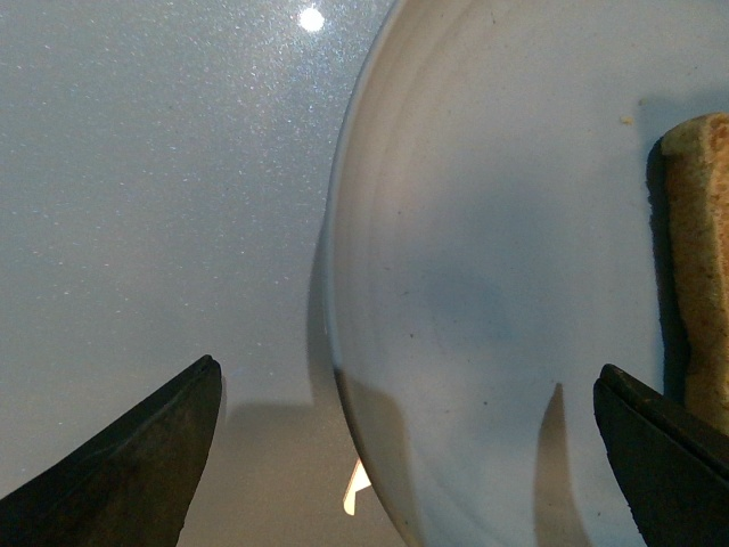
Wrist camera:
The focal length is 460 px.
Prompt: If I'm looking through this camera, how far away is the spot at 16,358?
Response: 0.104 m.

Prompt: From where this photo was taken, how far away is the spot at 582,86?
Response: 0.117 m.

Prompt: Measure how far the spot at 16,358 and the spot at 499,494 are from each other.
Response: 0.121 m.

